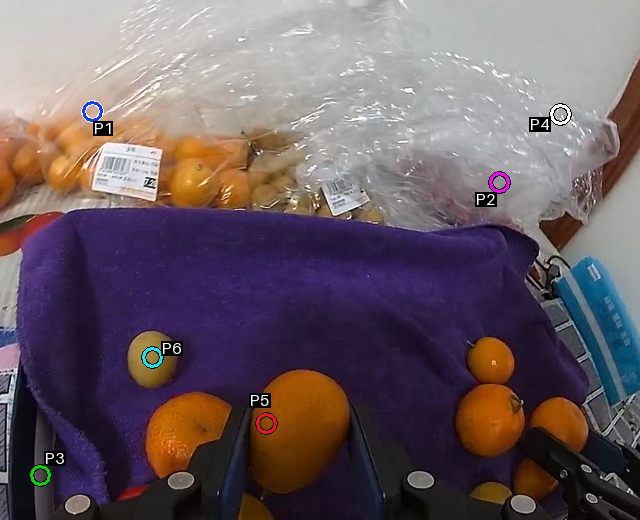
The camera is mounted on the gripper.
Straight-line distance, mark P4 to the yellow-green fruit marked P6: 26 centimetres.
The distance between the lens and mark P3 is 8 centimetres.
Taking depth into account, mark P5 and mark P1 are 25 centimetres apart.
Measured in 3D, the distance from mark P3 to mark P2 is 34 centimetres.
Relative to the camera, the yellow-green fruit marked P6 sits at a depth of 13 centimetres.
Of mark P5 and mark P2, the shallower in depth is mark P5.
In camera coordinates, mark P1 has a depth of 20 centimetres.
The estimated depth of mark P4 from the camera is 16 centimetres.
